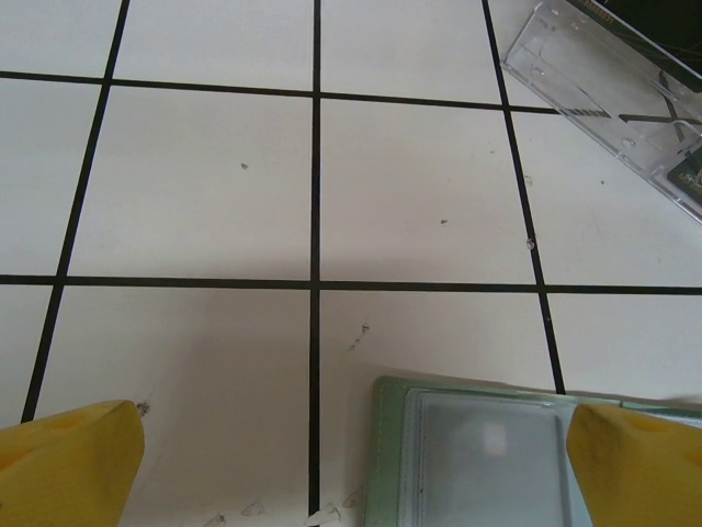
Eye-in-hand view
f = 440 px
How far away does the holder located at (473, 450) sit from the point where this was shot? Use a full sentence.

The range from the camera to the holder located at (473, 450) is 6.4 inches.

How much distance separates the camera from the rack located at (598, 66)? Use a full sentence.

Seen from the camera, the rack located at (598, 66) lies at a depth of 8.5 inches.

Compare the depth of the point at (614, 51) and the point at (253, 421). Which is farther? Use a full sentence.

Of the point at (614, 51) and the point at (253, 421), the one with the larger depth is the point at (614, 51).

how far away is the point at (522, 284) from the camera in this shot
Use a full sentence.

The point at (522, 284) sits 7.5 inches from the camera.

